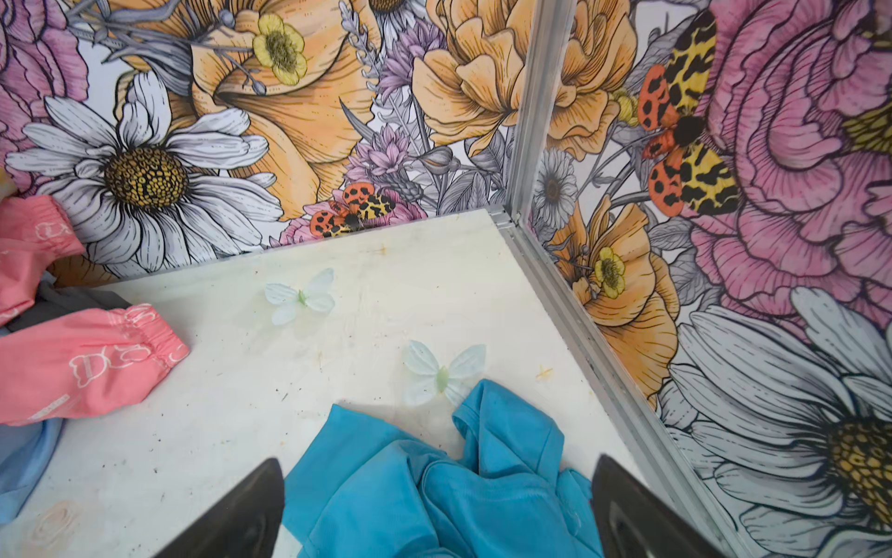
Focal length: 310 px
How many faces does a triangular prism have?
Five faces
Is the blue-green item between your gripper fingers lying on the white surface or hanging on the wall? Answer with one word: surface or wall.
Surface
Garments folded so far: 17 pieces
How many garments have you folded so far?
17 pieces
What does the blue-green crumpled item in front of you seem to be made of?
Fabric
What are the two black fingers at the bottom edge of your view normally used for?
Gripping and picking up objects
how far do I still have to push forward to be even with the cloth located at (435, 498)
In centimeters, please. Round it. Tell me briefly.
I'd say 10 cm.
